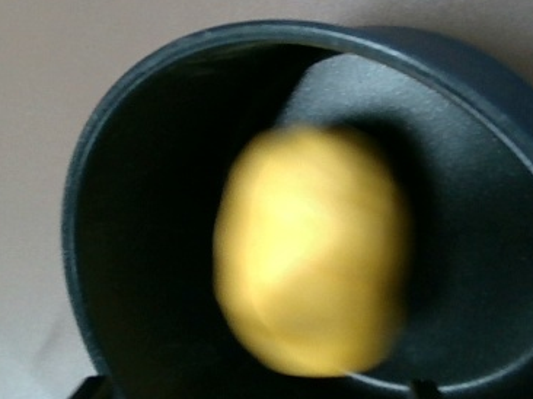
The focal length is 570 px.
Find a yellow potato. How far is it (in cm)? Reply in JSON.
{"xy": [313, 217], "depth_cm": 16.0}
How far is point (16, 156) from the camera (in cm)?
32.4
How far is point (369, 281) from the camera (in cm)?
16.5
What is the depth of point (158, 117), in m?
0.182
